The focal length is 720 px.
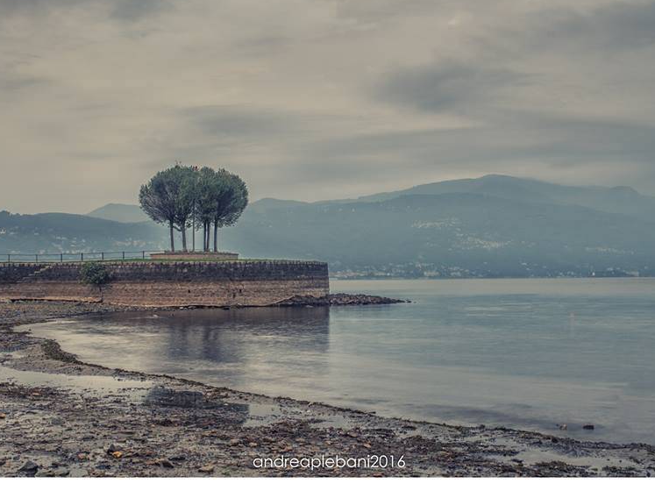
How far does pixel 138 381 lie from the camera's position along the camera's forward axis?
1017 inches

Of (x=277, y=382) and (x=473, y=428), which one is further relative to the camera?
(x=277, y=382)

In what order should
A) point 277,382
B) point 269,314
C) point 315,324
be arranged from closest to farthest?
point 277,382, point 315,324, point 269,314

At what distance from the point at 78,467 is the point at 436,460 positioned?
7.11m

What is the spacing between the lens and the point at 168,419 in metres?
18.4

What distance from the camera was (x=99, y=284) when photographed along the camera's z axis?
245ft

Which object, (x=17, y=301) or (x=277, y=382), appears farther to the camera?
(x=17, y=301)

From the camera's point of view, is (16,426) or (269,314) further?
(269,314)

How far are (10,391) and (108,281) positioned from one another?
54.4 meters

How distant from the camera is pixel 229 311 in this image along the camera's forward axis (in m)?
70.4

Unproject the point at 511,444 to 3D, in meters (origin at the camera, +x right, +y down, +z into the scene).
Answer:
(4.53, 4.89, 17.78)

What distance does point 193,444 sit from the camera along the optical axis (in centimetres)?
1566

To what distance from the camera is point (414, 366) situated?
3408 cm

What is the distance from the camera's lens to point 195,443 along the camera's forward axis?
51.7ft

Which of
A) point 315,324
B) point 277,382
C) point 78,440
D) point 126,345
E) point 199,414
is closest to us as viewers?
point 78,440

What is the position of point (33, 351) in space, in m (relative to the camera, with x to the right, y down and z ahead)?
(-13.83, 4.97, 33.94)

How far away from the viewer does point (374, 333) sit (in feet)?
170

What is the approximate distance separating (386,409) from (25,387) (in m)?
11.5

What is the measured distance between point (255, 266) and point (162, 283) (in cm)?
1001

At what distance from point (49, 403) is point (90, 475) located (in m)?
7.80

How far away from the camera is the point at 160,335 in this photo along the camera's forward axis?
4533 centimetres

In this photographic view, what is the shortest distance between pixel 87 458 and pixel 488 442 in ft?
31.2

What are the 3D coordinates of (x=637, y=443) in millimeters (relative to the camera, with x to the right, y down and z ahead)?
(8002, 5096, 18619)
